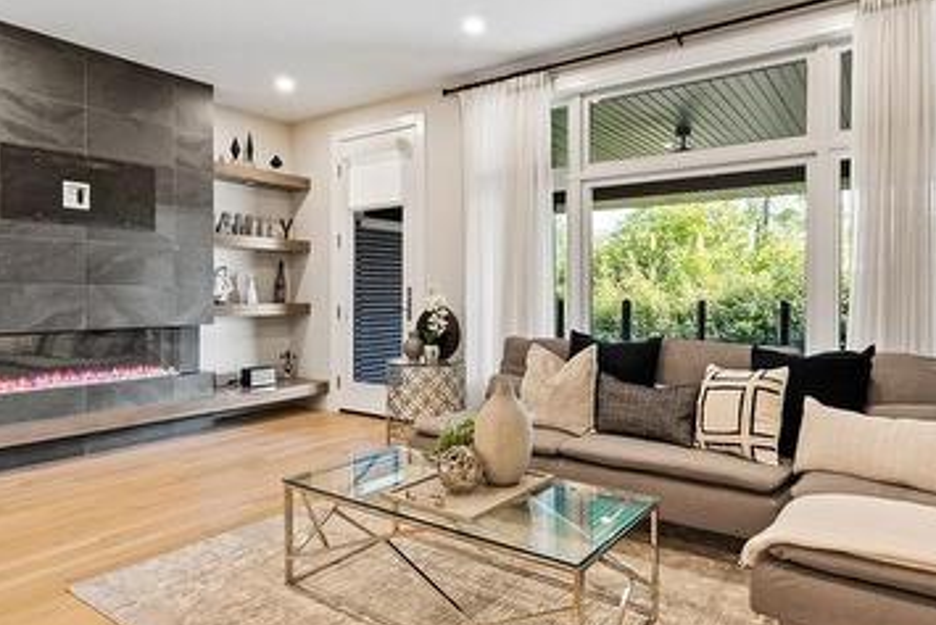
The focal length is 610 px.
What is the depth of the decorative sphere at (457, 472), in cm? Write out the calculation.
Endpoints: (436, 468), (483, 468)
Actual size ≈ 16.0 cm
Size in pixels = 483 - 436 = 47 px
Distance from the camera = focal length * actual size / size in pixels = 610 * 16.0 / 47 = 207.7 cm
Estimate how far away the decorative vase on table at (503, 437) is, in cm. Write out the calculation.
Endpoints: (499, 374), (499, 487)
Actual size ≈ 39.5 cm
Size in pixels = 487 - 374 = 113 px
Distance from the camera = focal length * actual size / size in pixels = 610 * 39.5 / 113 = 213.2 cm
